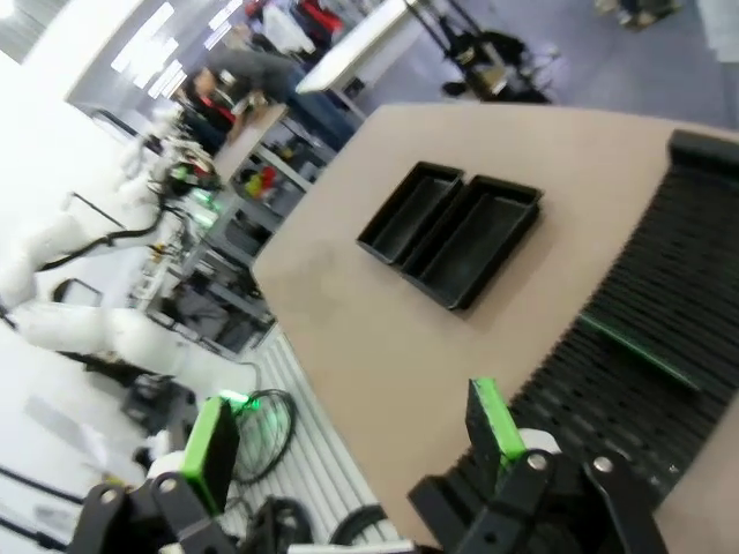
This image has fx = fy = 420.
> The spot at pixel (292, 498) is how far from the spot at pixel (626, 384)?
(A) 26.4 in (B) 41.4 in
(A) 26.4 in
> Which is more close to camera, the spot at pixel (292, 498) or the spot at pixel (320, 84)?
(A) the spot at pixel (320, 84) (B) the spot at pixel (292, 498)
(B) the spot at pixel (292, 498)
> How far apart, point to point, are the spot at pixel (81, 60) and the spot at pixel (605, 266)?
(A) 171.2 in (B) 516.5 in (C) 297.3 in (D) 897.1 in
(A) 171.2 in
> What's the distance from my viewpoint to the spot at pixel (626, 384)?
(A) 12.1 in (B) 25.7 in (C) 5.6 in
(A) 12.1 in
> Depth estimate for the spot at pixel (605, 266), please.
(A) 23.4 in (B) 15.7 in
(B) 15.7 in
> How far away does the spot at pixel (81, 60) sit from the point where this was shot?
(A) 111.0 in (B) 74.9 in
(A) 111.0 in
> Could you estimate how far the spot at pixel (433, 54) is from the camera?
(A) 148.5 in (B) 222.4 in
(A) 148.5 in
